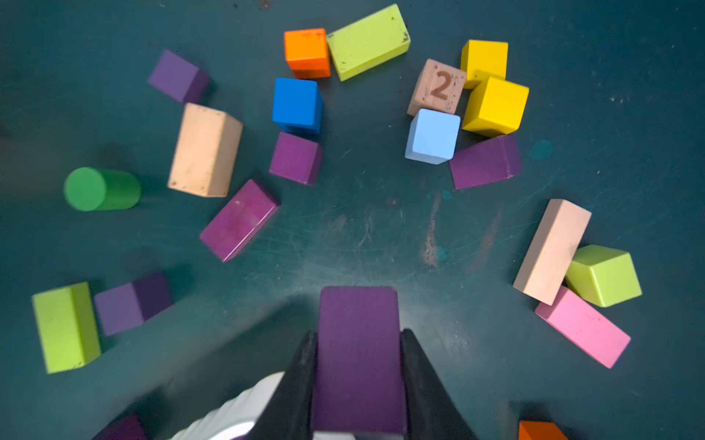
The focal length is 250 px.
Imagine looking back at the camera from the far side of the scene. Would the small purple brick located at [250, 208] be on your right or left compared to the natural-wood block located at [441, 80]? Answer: right
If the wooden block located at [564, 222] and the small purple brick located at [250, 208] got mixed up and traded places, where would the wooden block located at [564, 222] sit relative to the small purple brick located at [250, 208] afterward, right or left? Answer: left
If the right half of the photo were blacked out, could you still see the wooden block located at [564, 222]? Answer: no
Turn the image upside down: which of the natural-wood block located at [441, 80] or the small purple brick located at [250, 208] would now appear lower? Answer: the natural-wood block
